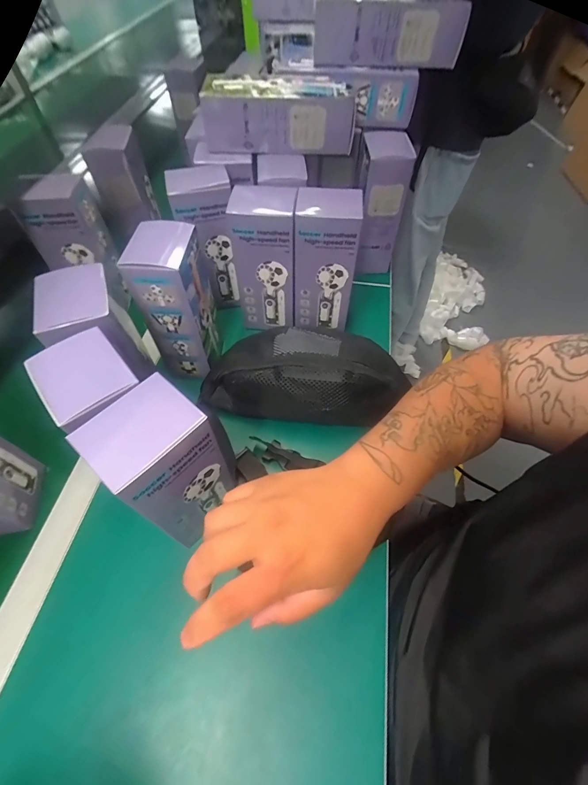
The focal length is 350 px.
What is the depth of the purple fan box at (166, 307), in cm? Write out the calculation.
Edges: (147, 221), (196, 377)
Actual size ≈ 20.9 cm
Apparent size = √((196 − 147)² + (377 − 221)²) = 164 px
Depth = focal length × actual size / apparent size = 350 × 20.9 / 164 = 44.6 cm
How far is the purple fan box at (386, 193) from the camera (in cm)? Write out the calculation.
Edges: (389, 130), (380, 273)
Actual size ≈ 23.2 cm
Apparent size = √((389 − 380)² + (273 − 130)²) = 143 px
Depth = focal length × actual size / apparent size = 350 × 23.2 / 143 = 56.8 cm
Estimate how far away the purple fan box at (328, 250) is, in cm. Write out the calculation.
Edges: (330, 188), (322, 327)
Actual size ≈ 19.5 cm
Apparent size = √((330 − 322)² + (327 − 188)²) = 139 px
Depth = focal length × actual size / apparent size = 350 × 19.5 / 139 = 49.1 cm
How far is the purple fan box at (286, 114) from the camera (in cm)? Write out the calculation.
Edges: (201, 114), (355, 116)
Actual size ≈ 20.9 cm
Apparent size = √((355 − 201)² + (116 − 114)²) = 154 px
Depth = focal length × actual size / apparent size = 350 × 20.9 / 154 = 47.5 cm
